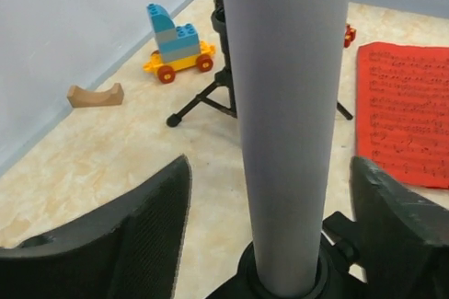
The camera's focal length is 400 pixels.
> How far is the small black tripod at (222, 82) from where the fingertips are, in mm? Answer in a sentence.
Measured from the fingertips, the small black tripod at (222, 82) is 381 millimeters away.
